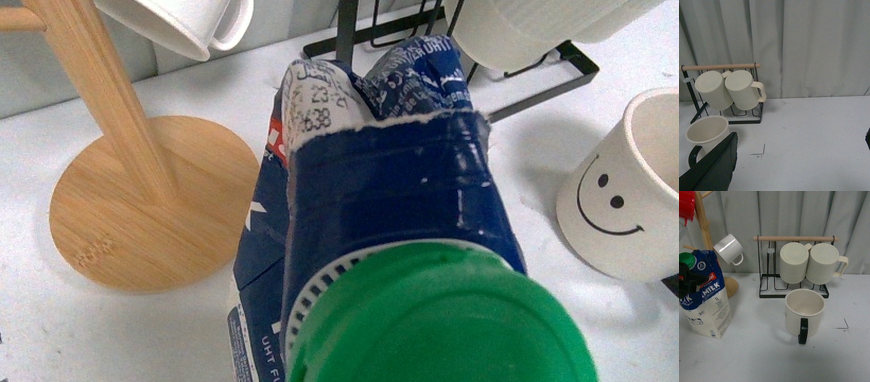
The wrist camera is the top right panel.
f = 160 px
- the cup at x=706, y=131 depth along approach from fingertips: 23.6 cm
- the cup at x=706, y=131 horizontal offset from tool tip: 20.8 cm left
